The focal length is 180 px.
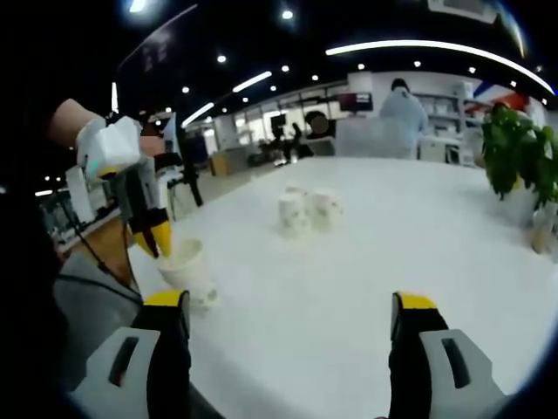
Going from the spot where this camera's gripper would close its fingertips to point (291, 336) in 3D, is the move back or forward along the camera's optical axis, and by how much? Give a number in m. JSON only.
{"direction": "forward", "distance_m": 0.057}

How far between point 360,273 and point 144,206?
1.052 feet

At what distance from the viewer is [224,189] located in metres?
4.037

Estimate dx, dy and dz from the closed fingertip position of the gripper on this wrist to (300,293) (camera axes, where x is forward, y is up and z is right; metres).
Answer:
(0.119, -0.060, 0.006)

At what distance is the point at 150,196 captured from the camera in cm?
18.5

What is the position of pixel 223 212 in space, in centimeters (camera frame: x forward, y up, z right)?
(59.6, 0.1, -21.8)

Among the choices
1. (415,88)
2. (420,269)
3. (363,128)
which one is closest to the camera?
(420,269)

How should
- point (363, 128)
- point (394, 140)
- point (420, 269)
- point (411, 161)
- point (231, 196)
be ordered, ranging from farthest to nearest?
point (363, 128), point (394, 140), point (411, 161), point (231, 196), point (420, 269)

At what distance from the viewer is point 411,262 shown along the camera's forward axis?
24.7 centimetres

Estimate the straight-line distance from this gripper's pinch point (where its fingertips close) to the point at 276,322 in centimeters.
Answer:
11.9

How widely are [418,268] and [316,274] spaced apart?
0.549ft

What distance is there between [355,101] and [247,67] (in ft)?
8.860

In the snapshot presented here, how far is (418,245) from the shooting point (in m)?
0.275

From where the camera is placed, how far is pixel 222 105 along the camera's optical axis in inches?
188.22

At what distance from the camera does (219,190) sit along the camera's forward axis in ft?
13.304

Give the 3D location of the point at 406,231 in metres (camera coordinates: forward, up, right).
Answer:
(0.320, -0.038, 0.240)

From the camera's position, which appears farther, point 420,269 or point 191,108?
point 191,108

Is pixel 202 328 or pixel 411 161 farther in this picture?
pixel 411 161

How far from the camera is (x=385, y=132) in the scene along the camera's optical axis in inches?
36.76

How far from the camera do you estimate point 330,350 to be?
6.22 inches

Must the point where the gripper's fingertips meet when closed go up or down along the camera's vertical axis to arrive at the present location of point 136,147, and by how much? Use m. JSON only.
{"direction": "up", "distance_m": 0.128}

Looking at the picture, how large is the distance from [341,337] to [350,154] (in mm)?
1117

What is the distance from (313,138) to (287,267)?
2.040m

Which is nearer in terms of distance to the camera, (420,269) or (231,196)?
(420,269)

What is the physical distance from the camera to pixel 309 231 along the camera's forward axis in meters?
0.392

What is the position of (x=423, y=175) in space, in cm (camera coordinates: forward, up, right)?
(61.5, 15.8, 56.3)

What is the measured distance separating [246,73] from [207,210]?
453.6 cm
